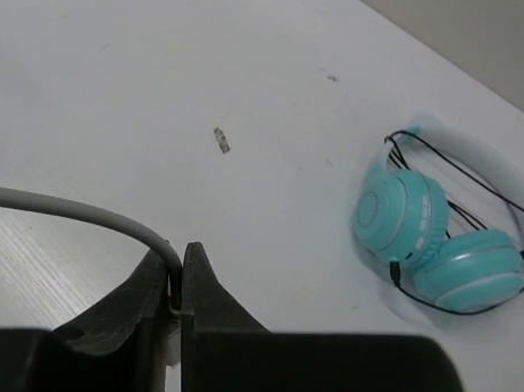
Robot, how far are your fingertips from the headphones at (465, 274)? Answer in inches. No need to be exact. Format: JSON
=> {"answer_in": 12}
